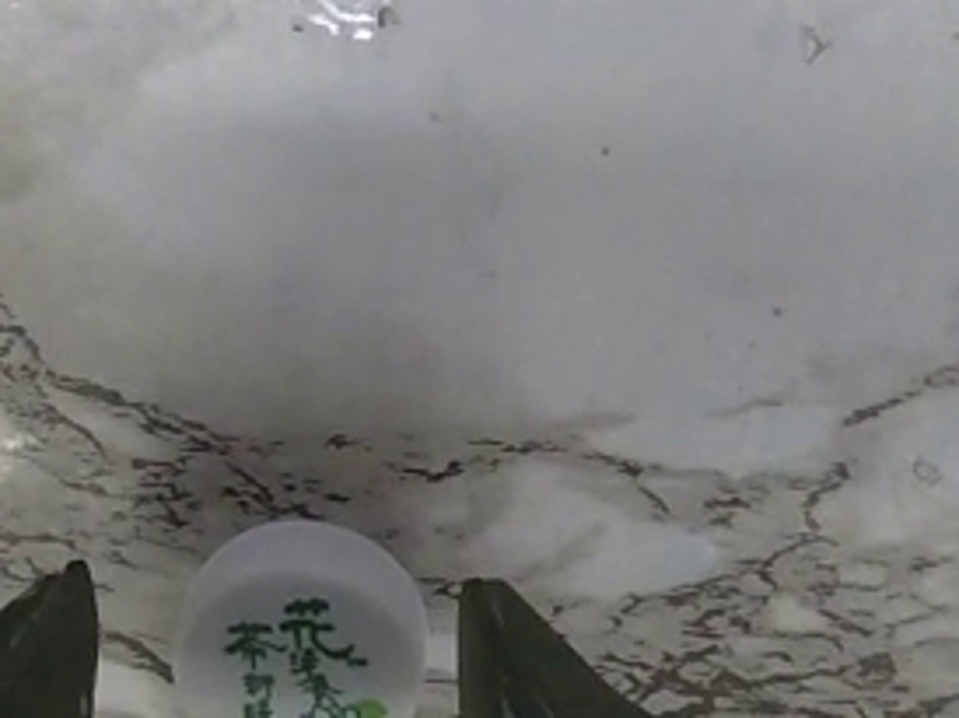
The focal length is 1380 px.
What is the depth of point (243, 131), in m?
0.150
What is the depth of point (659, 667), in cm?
16.8
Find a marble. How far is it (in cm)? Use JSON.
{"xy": [733, 110], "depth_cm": 14.4}
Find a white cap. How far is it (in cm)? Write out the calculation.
Pixel: (299, 660)
Opposite edges: (183, 616), (422, 685)
Size in the image = sqrt((422 - 183)^2 + (685 - 616)^2) = 249 px
Real size ≈ 2.7 cm
Depth = focal length * real size / size in the image = 1380 * 2.7 / 249 = 15.0 cm
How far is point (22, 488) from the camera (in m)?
0.168
